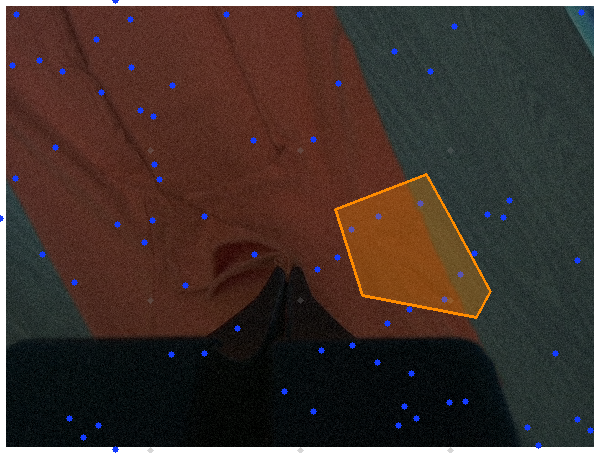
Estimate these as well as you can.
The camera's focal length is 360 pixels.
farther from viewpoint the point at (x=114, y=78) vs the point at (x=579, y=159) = the point at (x=579, y=159)
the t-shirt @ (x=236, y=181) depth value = 10.0 inches
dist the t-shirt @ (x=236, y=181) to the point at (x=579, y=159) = 10.7 inches
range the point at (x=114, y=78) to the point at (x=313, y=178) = 6.0 inches
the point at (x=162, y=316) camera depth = 10.0 inches
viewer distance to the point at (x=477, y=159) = 11.0 inches
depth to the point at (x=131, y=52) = 9.7 inches
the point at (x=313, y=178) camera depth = 10.0 inches
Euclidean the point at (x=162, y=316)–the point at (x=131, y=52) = 7.2 inches
